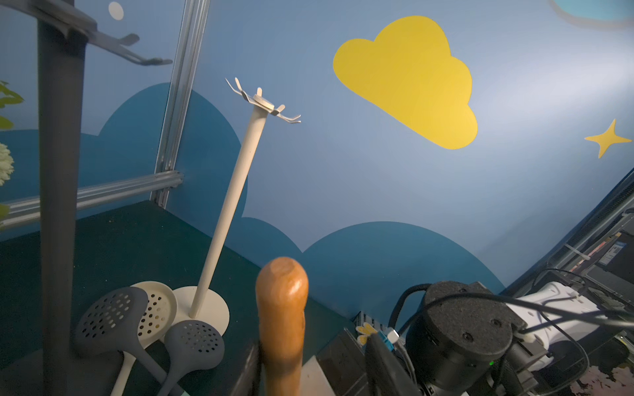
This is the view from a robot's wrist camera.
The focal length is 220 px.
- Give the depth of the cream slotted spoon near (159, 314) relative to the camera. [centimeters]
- Roughly 39 centimetres from the viewpoint.
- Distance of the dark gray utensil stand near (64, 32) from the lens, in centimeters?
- 11 centimetres, roughly.
